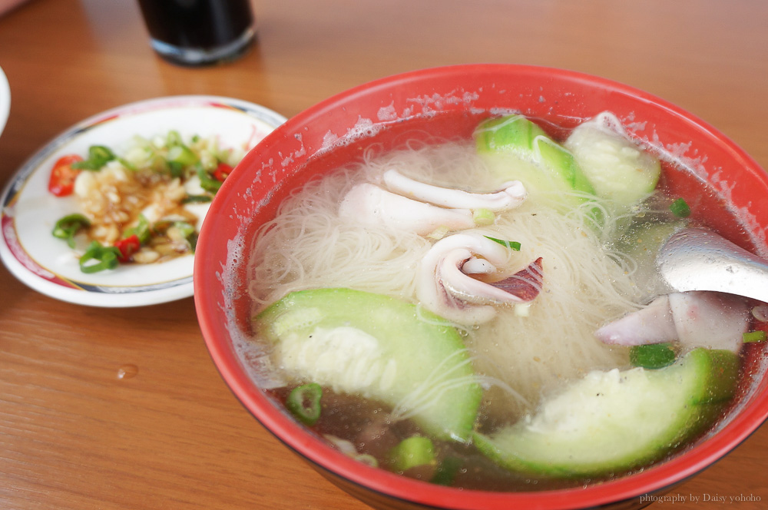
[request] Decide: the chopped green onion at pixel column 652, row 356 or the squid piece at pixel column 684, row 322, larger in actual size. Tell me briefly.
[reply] The squid piece wins.
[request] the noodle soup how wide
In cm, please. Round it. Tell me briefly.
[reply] That'd be about 16 centimeters.
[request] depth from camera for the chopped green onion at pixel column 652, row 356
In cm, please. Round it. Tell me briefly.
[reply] The depth is 23 centimeters.
